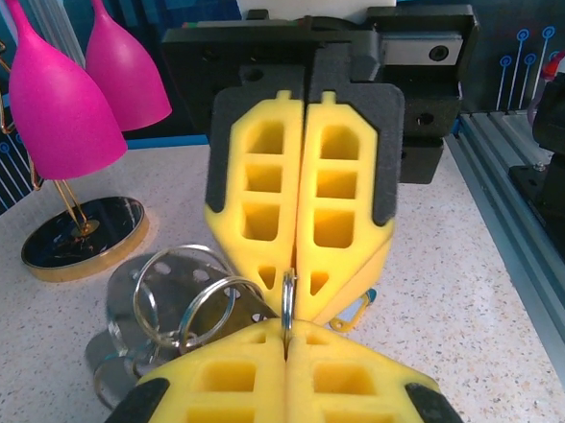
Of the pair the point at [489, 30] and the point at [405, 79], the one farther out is the point at [489, 30].
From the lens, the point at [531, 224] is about 410 mm away.
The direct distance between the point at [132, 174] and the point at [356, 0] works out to 605 mm.
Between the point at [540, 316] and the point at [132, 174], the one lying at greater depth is the point at [132, 174].
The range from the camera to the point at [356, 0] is 117 mm.
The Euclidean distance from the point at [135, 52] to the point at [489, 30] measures 541 mm.
